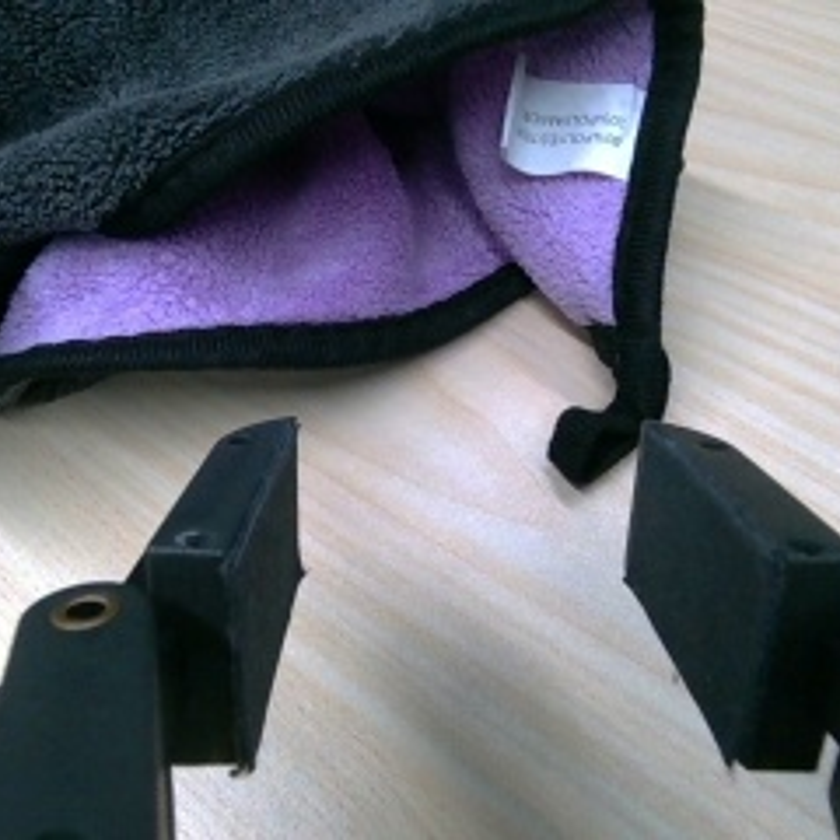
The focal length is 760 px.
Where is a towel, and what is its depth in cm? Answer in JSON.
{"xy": [204, 183], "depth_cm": 14.4}
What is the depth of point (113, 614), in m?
0.067
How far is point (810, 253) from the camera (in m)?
0.179
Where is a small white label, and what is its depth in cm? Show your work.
Pixel: (568, 131)
Edges: (509, 112), (635, 139)
Size in the image = sqrt((635 - 509)^2 + (139 - 112)^2) = 129 px
Actual size ≈ 2.6 cm
Distance from the camera = focal length * actual size / size in the image = 760 * 2.6 / 129 = 15.3 cm
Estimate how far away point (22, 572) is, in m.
0.147
